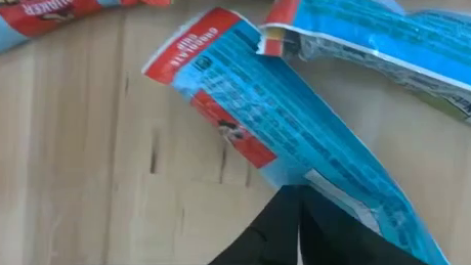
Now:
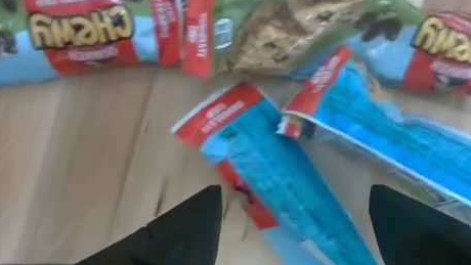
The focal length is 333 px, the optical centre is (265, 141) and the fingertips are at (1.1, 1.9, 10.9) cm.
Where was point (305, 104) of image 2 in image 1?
[281, 12]
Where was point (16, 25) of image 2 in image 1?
out of view
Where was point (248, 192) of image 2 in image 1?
[234, 126]
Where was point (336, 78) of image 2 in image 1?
out of view
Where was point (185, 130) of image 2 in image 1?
[155, 68]
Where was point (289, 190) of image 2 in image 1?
[280, 116]
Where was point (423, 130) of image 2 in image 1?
[430, 17]
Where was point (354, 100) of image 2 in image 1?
out of view
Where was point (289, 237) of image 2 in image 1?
[290, 171]
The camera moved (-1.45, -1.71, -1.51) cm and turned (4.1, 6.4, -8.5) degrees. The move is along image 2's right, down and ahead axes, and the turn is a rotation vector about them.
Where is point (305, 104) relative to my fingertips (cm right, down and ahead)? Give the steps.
Same point in image 1: (281, 12)
Lens distortion: small
Corrected for the turn = (281, 12) rotated by (-4.1, -6.4, 8.5) degrees = (261, 40)
Shift in y = 40 - 104 = -64 px
Pixels from centre = 40 - 141 = -101 px
Depth = (focal length * move down - pixels from centre * move ahead) / shift = (333 * (-1.71) - (-101) * (-1.51)) / (-64) = (-569.43 - 152.51) / (-64) = -721.94 / (-64) = 11.3 cm
Right of the camera = (x - centre x) * depth / focal length = (305 - 265) * 11.3 / 333 = 1.4 cm
Down from the camera = (y - centre y) * depth / focal length = (104 - 141) * 11.3 / 333 = -1.3 cm
From the fingertips = (right, down, depth) - fingertips = (1.4, -1.3, 11.3) - (1.1, 1.9, 10.9) = (0.3, -3.2, 0.4) cm
Would closing now pinch that exact spot? no
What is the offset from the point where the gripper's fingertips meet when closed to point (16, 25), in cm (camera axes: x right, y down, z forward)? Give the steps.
Same point in image 1: out of view, so can't triangulate
Depth: about 11.0 cm
Right of the camera = (x - centre x) * depth / focal length = (16 - 265) * 11.0 / 333 = -8.2 cm
Down from the camera = (y - centre y) * depth / focal length = (25 - 141) * 11.0 / 333 = -3.8 cm
From the fingertips = (right, down, depth) - fingertips = (-8.2, -3.8, 11.0) - (1.1, 1.9, 10.9) = (-9.3, -5.7, 0.1) cm
Would closing now pinch that exact spot? no
